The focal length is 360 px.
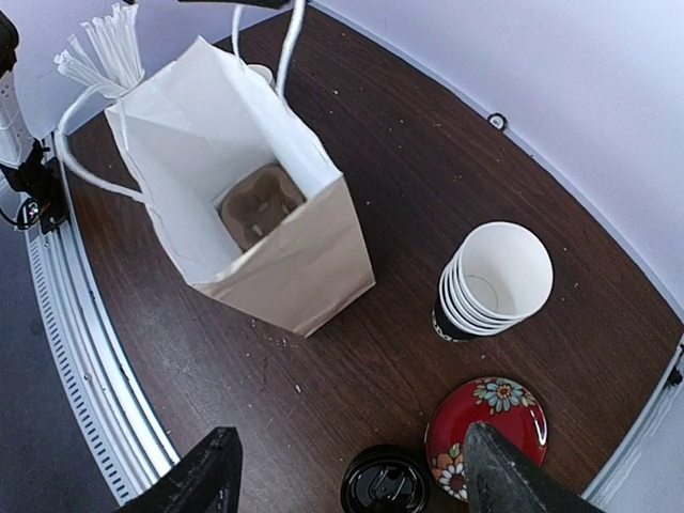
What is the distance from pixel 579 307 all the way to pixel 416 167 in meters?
0.328

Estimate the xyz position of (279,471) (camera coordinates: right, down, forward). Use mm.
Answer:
(-80, 258, 372)

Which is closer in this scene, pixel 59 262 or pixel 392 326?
pixel 392 326

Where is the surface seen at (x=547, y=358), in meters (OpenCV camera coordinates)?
(0.266, 0.139, 0.419)

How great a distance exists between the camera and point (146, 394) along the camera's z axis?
407mm

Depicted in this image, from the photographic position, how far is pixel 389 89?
2.059ft

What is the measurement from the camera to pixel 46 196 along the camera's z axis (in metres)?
0.523

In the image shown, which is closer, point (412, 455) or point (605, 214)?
point (412, 455)

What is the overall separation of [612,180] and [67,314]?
2.947ft

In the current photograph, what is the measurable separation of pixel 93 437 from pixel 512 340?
59.2cm

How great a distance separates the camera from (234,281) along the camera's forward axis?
0.228 m

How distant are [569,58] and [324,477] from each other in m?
0.655

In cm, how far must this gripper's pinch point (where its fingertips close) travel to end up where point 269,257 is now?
16.3

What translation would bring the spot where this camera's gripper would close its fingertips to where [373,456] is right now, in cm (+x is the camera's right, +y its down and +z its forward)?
(2.4, 14.4, 22.6)

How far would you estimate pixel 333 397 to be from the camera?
411 mm

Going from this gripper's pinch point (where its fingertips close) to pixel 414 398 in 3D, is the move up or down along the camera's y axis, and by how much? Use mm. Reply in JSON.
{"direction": "down", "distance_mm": 119}

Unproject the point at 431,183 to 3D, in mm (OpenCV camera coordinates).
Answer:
(127, -107, 535)

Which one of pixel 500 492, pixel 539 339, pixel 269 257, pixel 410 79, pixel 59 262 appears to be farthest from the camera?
pixel 410 79

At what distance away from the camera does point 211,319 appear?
1.485 feet

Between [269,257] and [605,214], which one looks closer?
[269,257]

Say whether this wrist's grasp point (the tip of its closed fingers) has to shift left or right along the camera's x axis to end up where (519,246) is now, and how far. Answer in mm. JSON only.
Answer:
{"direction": "right", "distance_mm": 155}

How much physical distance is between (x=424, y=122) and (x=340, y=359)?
41.5cm

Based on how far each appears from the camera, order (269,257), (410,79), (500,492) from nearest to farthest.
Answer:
(500,492) → (269,257) → (410,79)

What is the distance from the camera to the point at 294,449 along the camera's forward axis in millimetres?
384

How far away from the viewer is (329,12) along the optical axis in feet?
2.518

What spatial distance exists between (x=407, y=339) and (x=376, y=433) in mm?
122

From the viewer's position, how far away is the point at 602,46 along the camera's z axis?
35.5 centimetres
